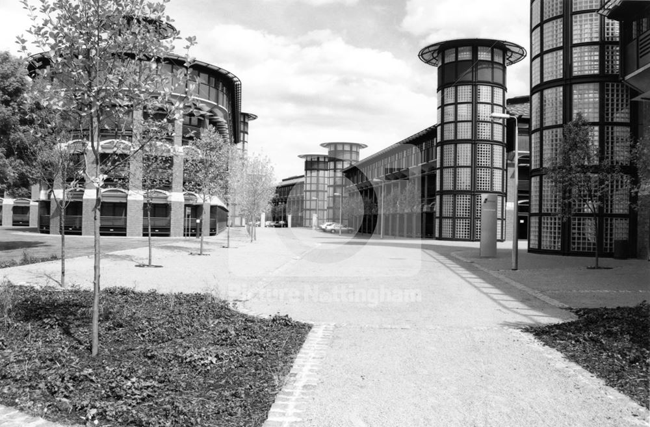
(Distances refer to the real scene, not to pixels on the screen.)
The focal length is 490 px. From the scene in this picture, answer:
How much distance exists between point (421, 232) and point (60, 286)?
4565 cm

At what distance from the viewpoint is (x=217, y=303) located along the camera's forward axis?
8961 mm

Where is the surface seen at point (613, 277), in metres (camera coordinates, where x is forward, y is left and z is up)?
(15.29, -8.96, -2.00)

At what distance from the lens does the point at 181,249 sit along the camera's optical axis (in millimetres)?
25578

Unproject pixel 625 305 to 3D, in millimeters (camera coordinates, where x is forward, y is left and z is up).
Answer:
(9984, -6099, -1873)

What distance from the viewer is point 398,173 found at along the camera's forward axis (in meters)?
61.0

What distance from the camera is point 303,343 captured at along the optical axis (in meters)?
6.60

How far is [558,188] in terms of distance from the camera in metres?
19.0

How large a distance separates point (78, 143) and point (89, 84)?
2.41 meters

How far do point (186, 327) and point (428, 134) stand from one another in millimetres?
49967

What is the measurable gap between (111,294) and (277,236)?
129 ft

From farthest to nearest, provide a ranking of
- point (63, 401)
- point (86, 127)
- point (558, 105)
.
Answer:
1. point (558, 105)
2. point (86, 127)
3. point (63, 401)

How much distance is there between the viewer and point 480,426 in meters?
4.01

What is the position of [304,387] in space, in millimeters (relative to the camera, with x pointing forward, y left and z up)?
(4863, 202, -1715)

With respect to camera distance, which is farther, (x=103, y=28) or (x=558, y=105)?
(x=558, y=105)

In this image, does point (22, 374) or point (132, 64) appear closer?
point (22, 374)

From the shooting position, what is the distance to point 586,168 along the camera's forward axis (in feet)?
60.7

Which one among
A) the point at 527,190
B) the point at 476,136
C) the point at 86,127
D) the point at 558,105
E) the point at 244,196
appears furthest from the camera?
the point at 527,190

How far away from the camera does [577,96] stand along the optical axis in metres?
25.1

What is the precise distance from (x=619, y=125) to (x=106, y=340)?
25.6 metres

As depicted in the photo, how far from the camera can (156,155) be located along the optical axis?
53.4 feet

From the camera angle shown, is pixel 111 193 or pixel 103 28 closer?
pixel 103 28

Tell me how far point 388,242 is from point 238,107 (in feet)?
113
